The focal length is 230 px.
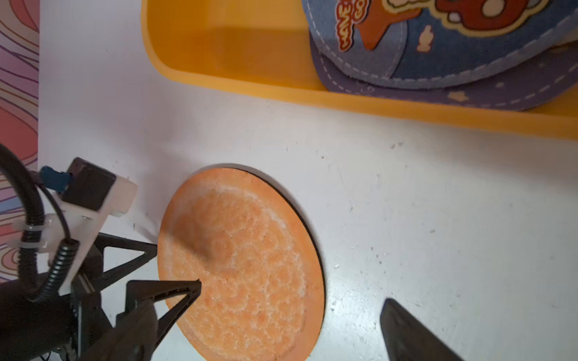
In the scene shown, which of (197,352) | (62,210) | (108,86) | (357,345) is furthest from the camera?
(108,86)

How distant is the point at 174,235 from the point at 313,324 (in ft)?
0.624

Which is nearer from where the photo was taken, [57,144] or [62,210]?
[62,210]

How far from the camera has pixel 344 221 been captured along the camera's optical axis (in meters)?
0.200

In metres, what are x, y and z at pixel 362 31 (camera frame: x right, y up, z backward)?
(0.051, 0.097, -0.166)

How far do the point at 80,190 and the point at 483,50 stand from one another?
281 millimetres

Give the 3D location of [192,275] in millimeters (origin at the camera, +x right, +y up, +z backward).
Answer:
(-119, -109, -274)

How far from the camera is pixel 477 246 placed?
165 mm

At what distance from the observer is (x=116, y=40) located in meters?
0.314

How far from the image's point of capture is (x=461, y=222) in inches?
6.63

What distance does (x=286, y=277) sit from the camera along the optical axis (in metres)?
0.222

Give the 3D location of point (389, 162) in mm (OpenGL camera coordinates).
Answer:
(77, 13, -184)

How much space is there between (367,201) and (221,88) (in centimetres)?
13.7

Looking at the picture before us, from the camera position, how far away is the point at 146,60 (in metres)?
0.291

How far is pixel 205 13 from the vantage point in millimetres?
224

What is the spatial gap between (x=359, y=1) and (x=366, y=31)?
0.066ft

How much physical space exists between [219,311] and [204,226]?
9.2cm

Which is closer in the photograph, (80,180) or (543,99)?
(543,99)

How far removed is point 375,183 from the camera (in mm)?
189

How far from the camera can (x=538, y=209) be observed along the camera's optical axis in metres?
0.153

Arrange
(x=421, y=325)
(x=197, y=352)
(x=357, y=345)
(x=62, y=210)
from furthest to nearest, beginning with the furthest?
1. (x=197, y=352)
2. (x=357, y=345)
3. (x=62, y=210)
4. (x=421, y=325)

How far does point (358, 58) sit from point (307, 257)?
15.6 cm

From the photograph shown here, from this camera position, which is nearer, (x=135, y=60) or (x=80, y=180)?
(x=80, y=180)
